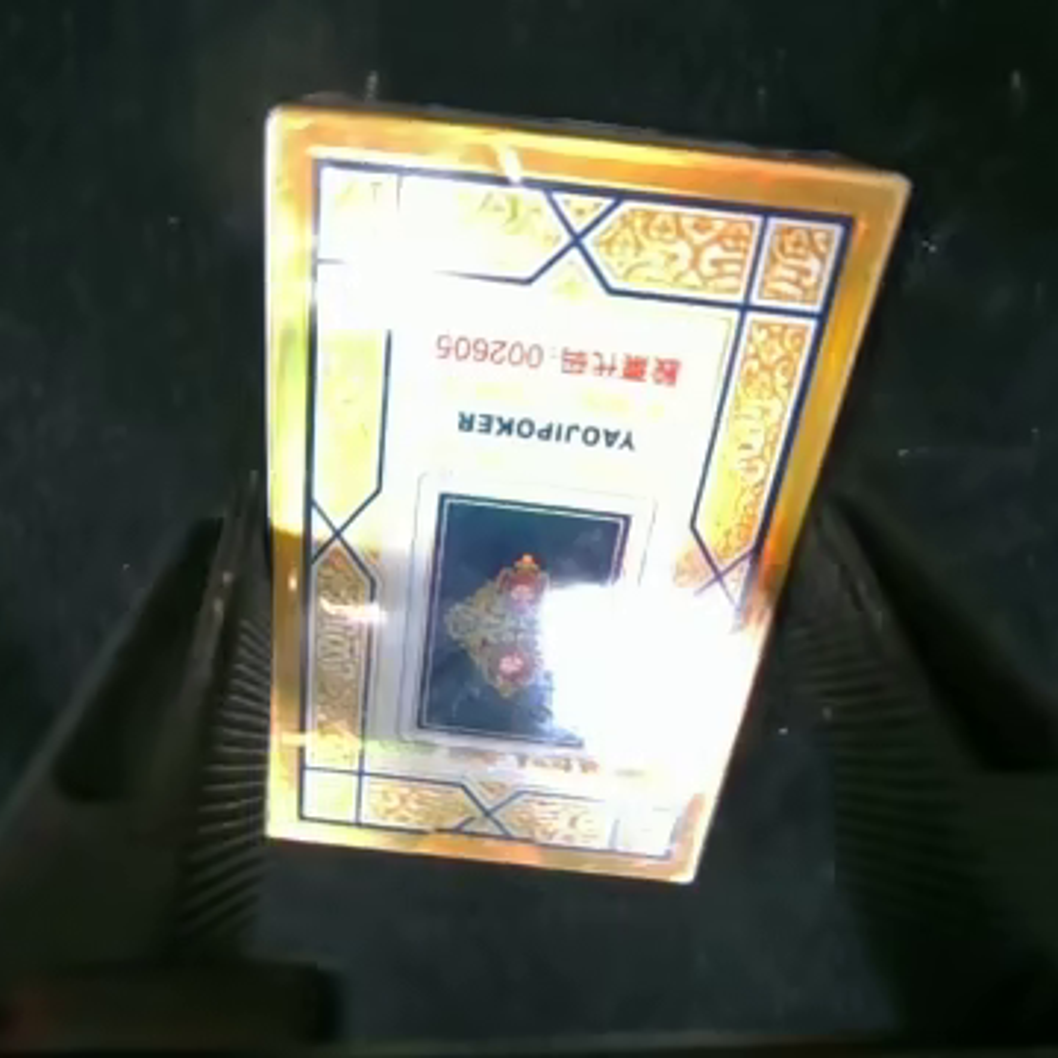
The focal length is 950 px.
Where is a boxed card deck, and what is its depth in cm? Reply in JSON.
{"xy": [533, 486], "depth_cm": 10.7}
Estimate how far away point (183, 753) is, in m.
0.086
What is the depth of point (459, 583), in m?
0.114
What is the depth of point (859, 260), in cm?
9.5
